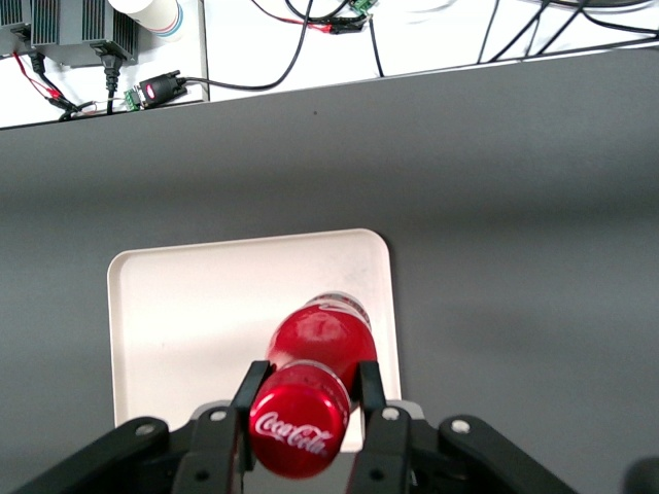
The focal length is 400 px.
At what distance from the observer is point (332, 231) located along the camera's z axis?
1.646ft

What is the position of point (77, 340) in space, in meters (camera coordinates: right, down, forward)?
(-0.358, 0.129, 0.548)

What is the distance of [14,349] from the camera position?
1.843ft

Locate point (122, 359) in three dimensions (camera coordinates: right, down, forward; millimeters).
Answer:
(-290, 154, 538)

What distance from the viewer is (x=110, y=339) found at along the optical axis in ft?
1.773

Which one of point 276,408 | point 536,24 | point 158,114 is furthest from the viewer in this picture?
point 158,114

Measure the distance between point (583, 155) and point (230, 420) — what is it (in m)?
0.502

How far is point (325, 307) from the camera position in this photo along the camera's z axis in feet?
0.572

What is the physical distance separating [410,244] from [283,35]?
0.327 metres

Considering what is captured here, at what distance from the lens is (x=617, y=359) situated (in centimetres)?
44.7

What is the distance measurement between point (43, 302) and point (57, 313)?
0.027 meters

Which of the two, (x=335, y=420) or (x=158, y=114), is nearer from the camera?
(x=335, y=420)

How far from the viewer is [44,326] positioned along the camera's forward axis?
21.92 inches

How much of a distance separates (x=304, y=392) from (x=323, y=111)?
45.7cm

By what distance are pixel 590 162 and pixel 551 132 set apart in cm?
5.6

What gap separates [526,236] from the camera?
18.38 inches

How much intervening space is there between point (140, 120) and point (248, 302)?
0.297 meters

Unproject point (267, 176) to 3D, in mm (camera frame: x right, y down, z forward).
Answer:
(-88, -93, 518)

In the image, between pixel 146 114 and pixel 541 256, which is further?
pixel 146 114

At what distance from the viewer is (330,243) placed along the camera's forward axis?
1.642 feet

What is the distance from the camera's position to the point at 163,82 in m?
0.538

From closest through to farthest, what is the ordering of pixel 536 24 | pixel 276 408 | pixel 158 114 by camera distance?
1. pixel 276 408
2. pixel 536 24
3. pixel 158 114

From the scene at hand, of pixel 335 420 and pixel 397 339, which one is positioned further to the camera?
pixel 397 339
